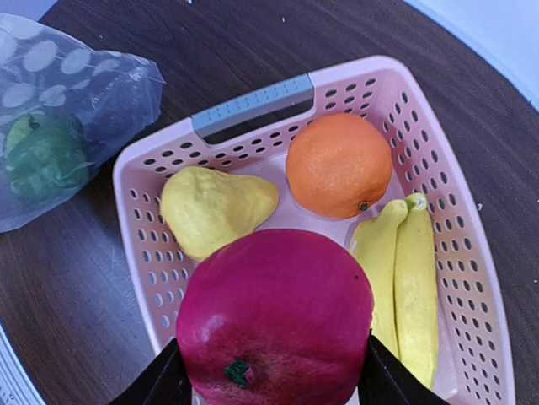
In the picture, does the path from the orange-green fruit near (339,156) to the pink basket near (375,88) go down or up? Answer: up
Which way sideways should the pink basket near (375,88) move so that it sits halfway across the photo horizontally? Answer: left
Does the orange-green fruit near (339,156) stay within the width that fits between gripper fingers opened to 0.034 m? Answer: Nope
